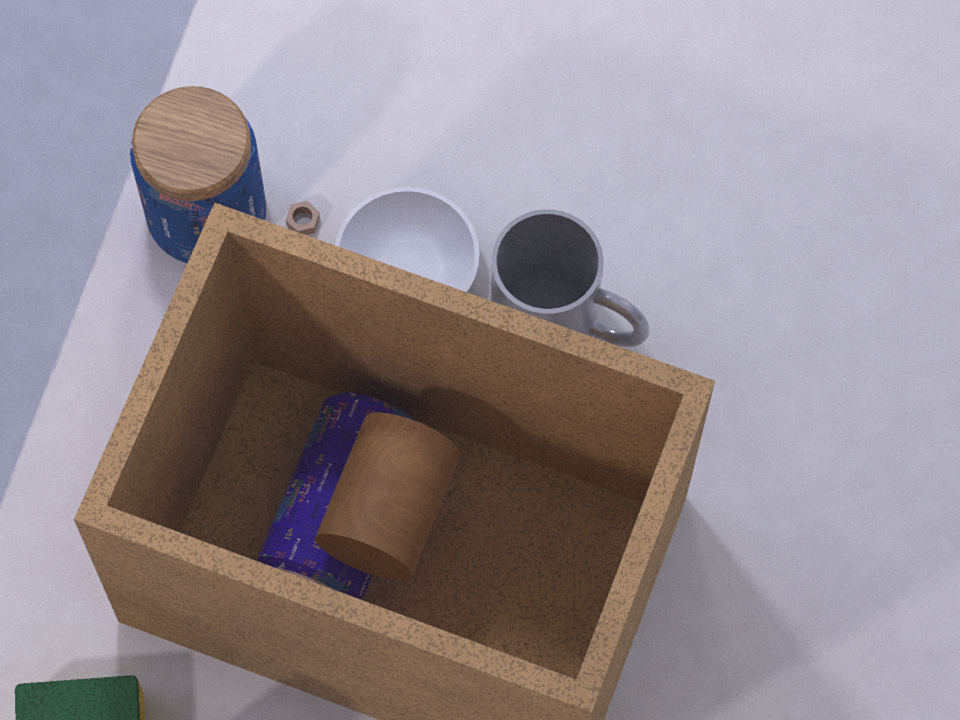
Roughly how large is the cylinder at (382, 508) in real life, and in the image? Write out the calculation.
Actual size: about 9.6 cm
Endpoints: (358, 569), (417, 422)
Apparent size = sqrt((417 - 358)^2 + (569 - 422)^2) = 158 px
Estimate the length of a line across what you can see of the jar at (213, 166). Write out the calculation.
Actual size: about 7.6 cm
Endpoints: (137, 187), (258, 155)
Apparent size = sqrt((258 - 137)^2 + (187 - 155)^2) = 125 px
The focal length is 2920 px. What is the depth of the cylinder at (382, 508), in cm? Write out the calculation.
Depth = focal length * actual size / apparent size = 2920 * 9.6 / 158 = 177.4 cm
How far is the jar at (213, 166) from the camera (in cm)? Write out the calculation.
Depth = focal length * actual size / apparent size = 2920 * 7.6 / 125 = 177.5 cm
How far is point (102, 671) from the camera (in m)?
1.783
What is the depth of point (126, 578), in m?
1.672
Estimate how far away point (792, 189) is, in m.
1.894
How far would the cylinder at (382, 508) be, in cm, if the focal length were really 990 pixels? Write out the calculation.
Depth = focal length * actual size / apparent size = 990 * 9.6 / 158 = 60.2 cm
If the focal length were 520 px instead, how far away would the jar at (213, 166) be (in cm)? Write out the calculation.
Depth = focal length * actual size / apparent size = 520 * 7.6 / 125 = 31.6 cm
